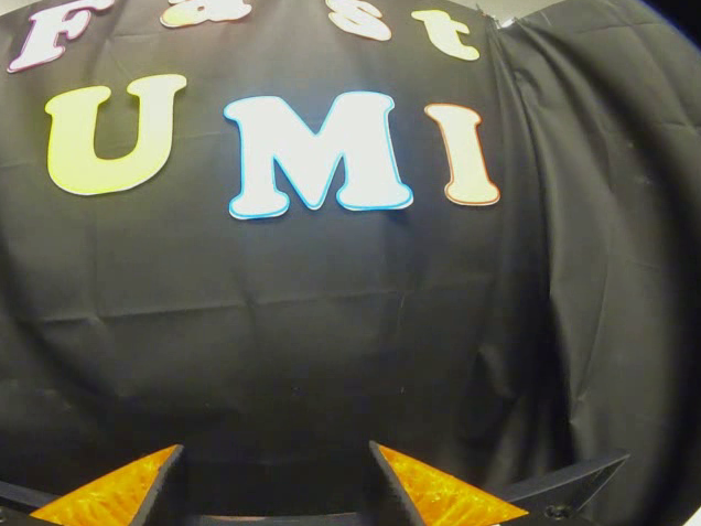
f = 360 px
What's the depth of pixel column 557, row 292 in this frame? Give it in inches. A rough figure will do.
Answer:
Pixel column 557, row 292 sits about 26 in away.
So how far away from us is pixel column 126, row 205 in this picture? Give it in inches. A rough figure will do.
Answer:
Looks like 24 in.
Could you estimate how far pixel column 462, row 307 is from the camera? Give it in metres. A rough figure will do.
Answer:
I'd estimate 0.76 m.
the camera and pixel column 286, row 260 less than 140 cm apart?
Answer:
Yes
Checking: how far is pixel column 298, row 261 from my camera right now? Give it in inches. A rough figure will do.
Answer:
About 26 in.
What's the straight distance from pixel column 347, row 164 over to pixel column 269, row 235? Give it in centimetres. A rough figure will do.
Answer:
Approximately 22 cm.
